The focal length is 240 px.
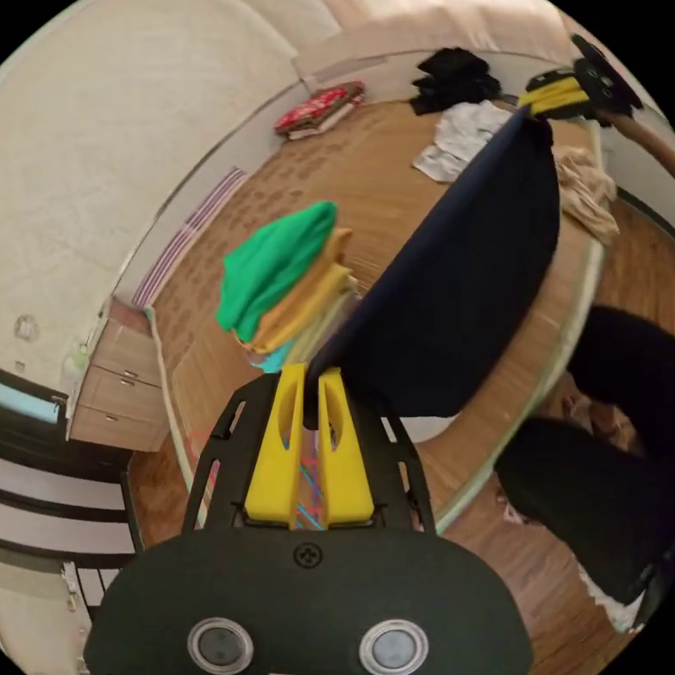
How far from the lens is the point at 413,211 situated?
0.631 metres

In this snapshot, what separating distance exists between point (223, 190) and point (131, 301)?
3.443 ft

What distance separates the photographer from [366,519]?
0.184 ft

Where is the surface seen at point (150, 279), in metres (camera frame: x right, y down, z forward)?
(-1.320, -0.455, 1.398)

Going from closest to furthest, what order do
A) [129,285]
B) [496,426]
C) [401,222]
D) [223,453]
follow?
[223,453] → [496,426] → [401,222] → [129,285]

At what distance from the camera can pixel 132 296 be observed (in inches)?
54.12

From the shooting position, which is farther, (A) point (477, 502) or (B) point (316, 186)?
(B) point (316, 186)

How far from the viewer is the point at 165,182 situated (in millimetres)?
1195

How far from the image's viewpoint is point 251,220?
1.132m

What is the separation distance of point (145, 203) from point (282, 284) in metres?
1.629

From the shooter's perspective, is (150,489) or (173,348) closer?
(173,348)

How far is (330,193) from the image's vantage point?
2.865 ft

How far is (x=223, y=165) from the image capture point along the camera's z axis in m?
1.373

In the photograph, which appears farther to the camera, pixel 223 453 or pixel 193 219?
pixel 193 219

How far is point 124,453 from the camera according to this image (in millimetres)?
1797

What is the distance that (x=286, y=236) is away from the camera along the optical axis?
38.1 centimetres

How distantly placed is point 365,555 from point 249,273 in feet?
1.403

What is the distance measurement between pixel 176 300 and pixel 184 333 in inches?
15.09

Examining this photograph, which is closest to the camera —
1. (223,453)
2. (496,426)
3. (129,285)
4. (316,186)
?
(223,453)

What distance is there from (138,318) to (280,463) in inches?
73.17

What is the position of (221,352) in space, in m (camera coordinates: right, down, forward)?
(-0.405, 0.045, 0.789)

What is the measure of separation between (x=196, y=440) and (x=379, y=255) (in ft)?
2.613

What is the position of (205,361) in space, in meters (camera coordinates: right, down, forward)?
(-0.493, 0.082, 0.819)
